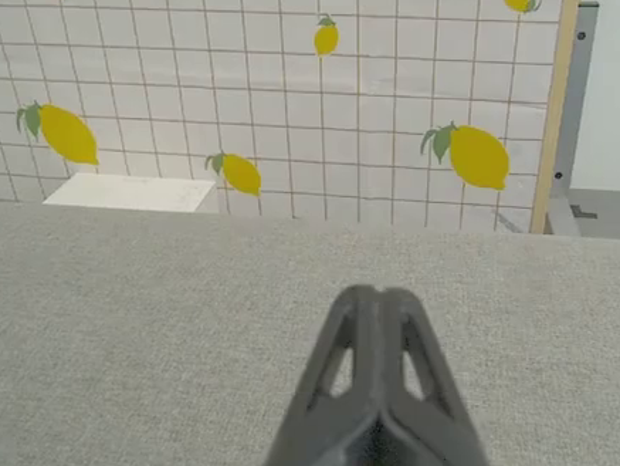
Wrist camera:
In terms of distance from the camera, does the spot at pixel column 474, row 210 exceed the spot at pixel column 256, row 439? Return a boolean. true
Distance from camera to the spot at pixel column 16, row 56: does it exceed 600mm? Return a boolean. true
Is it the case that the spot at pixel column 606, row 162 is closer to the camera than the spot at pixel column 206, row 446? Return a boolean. false
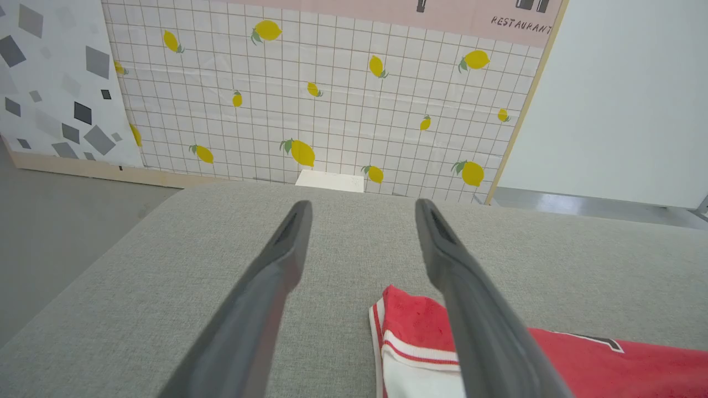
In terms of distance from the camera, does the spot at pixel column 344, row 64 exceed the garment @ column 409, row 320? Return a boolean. true
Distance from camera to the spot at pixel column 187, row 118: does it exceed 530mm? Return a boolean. true
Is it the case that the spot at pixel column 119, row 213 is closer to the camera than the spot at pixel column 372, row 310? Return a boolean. false
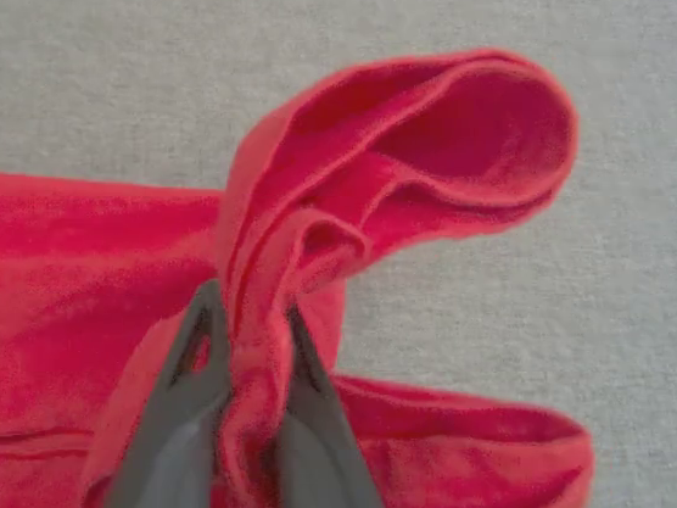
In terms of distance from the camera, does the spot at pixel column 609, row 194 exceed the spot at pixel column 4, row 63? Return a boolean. true
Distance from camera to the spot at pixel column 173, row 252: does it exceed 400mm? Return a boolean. false
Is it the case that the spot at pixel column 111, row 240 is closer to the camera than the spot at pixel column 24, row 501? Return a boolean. false
